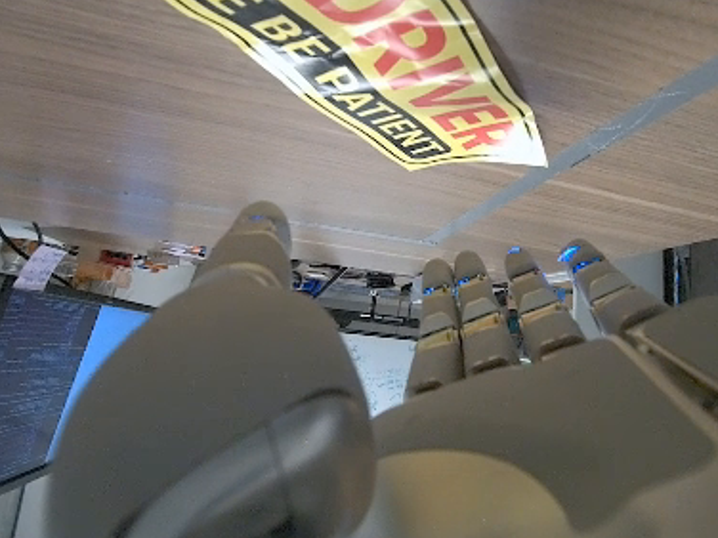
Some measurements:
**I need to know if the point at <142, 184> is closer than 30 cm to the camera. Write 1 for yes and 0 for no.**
0

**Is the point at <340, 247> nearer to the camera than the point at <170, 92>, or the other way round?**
the point at <170, 92>

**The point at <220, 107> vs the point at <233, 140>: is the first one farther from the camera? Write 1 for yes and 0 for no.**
0

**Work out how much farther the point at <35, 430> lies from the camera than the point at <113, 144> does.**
58.3 cm

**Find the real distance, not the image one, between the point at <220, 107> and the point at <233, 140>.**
4.2 cm

